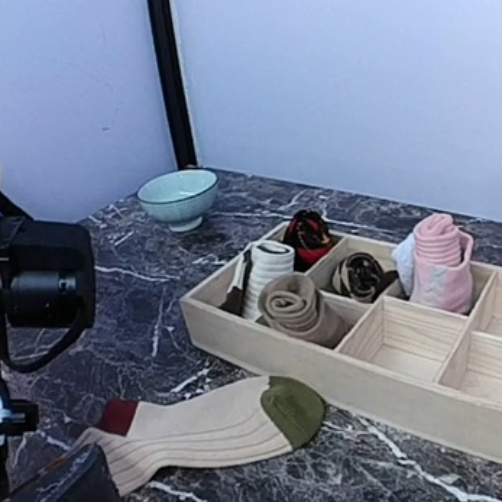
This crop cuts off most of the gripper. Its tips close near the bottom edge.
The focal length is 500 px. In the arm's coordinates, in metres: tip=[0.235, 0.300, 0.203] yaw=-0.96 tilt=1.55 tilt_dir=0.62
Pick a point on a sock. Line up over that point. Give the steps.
Sock: pixel (255, 418)
Going straight down, the gripper lands: below the picture
Error right in the picture ≈ -0.073 m
Error up in the picture ≈ 0.184 m
Picture right, in the arm's axes = (cos(yaw), sin(yaw)) = (cos(-0.96), sin(-0.96)) = (0.574, -0.819)
Picture up, in the arm's axes = (-sin(yaw), cos(yaw)) = (0.819, 0.574)
Move = error right × picture right + error up × picture up = -0.073 × (0.574, -0.819) + 0.184 × (0.819, 0.574) = (0.109, 0.165) m
Target = tip + move = (0.235, 0.300) + (0.109, 0.165) = (0.344, 0.465) m
Distance to move = √(0.109² + 0.165²) = 0.198 m
Already lined up (within 0.02 m)? 0.198 ≥ 0.02, so no
